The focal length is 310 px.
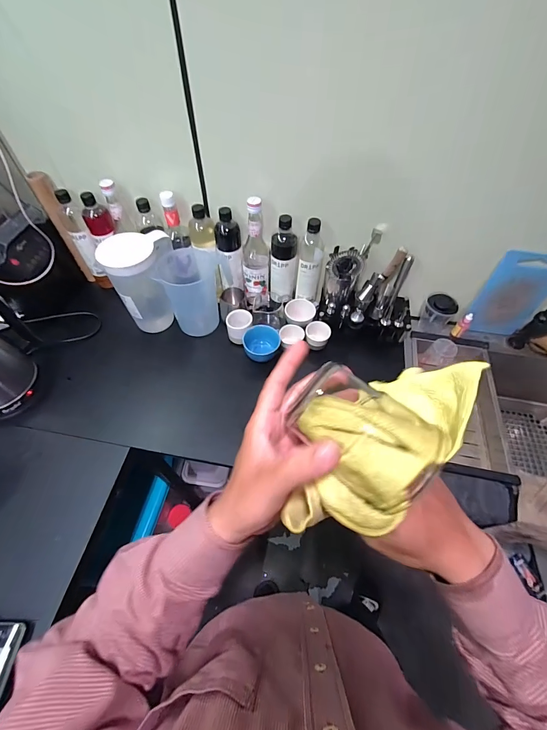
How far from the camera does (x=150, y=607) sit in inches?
10.60

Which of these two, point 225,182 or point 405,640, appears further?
point 405,640

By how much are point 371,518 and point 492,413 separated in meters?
0.684

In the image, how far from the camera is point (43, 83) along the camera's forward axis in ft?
2.076

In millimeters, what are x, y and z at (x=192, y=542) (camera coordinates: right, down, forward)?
(-70, 154, 270)

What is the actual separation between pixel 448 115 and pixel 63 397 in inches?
42.09

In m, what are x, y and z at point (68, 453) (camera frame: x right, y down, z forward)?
(-0.504, 0.218, 0.766)

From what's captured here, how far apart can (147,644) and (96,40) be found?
972 mm

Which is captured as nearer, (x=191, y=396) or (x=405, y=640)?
(x=191, y=396)

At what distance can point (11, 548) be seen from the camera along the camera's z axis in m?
0.660

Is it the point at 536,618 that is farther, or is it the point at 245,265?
the point at 245,265

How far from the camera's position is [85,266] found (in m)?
0.931

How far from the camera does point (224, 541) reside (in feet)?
0.851

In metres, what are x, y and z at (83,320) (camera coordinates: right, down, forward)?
(-0.529, -0.124, 0.864)

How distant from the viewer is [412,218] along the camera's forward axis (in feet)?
2.481

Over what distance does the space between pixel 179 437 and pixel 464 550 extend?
0.833 metres

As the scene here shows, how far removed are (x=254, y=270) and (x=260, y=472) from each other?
655 mm

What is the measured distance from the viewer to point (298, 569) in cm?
133.0

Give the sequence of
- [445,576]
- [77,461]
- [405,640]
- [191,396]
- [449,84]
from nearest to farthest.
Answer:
[445,576] → [449,84] → [77,461] → [191,396] → [405,640]

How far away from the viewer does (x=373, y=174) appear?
0.722 meters

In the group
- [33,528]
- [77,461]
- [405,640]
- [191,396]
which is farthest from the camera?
[405,640]

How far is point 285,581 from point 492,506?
1.008m

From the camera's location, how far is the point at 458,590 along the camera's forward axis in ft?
0.823
